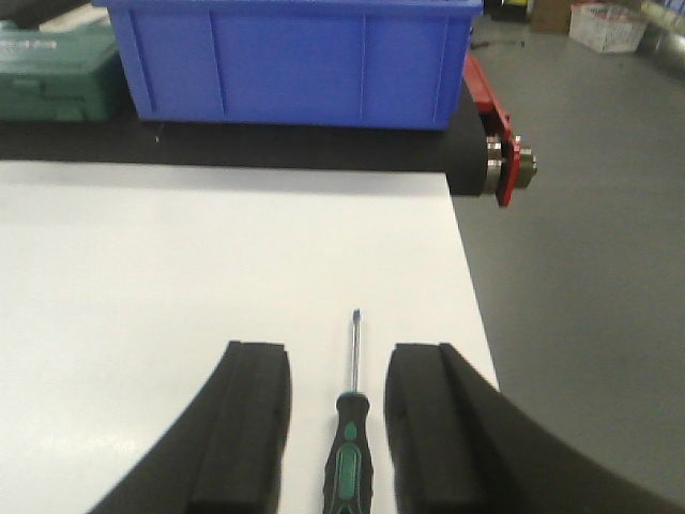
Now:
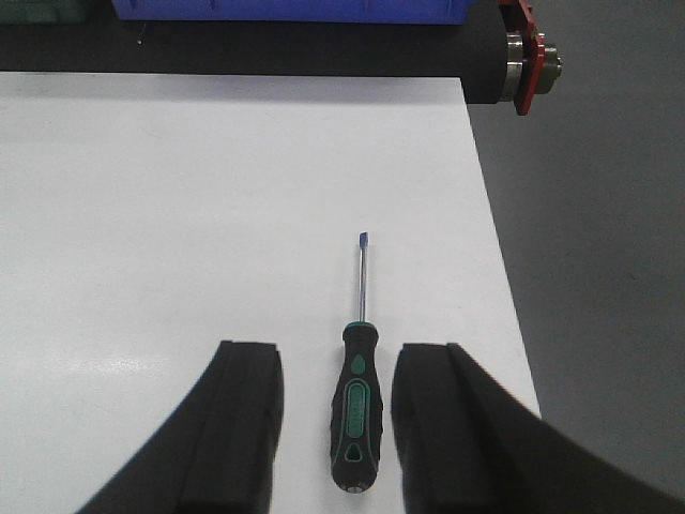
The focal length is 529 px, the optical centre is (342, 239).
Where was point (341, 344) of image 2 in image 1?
[335, 412]
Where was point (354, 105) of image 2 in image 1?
[350, 196]
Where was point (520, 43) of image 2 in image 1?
[499, 145]
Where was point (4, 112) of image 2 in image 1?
[29, 198]
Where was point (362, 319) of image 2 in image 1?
[354, 389]
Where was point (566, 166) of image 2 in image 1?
[553, 258]
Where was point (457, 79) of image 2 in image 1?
[443, 175]
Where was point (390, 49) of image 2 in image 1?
[382, 148]
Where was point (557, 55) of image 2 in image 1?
[532, 156]
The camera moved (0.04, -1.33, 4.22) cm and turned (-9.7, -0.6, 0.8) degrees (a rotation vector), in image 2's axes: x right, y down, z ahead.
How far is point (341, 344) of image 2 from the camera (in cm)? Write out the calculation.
Match in image 1: (335, 412)
Lens distortion: small
Without the rotation = (335, 412) rotated by (9.7, 0.6, -0.8) degrees = (342, 317)
Disparity in y = 317 - 344 = -27 px
Pixels from centre = 317 - 239 = 78 px
Depth = (focal length × move down - pixels from centre × move ahead) / disparity = (529 × (-1.33) - 78 × 4.22) / (-27) = (-703.57 - 329.16) / (-27) = -1032.73 / (-27) = 38.2 cm
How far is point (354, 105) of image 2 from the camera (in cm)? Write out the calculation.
Match in image 1: (350, 196)
Lens distortion: small
Without the rotation = (350, 196) rotated by (9.7, 0.6, -0.8) degrees = (355, 104)
Disparity in x = 355 - 354 = 1 px, too small to triangulate
Depth by eye ≈ 61.7 cm
